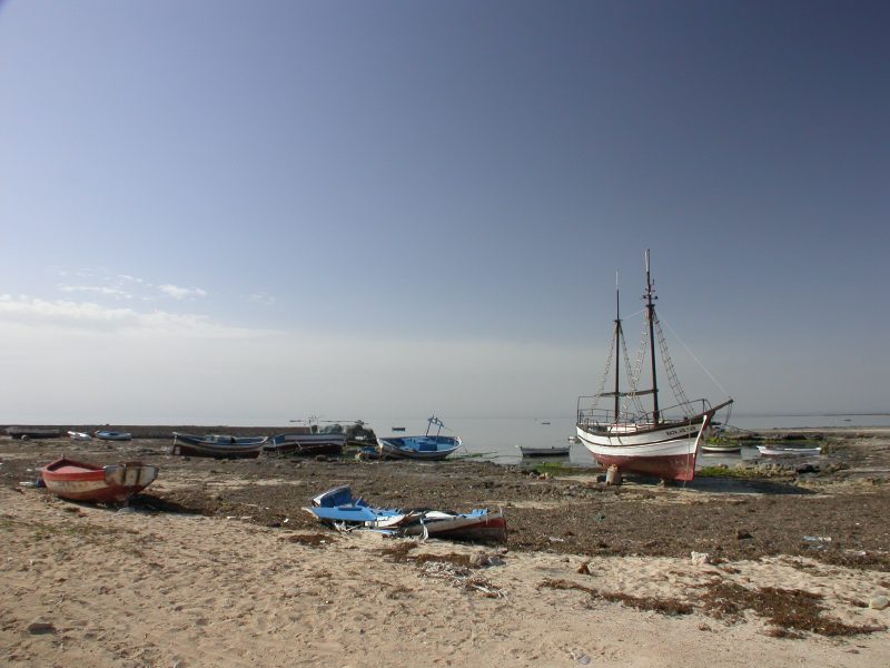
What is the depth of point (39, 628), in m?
7.782
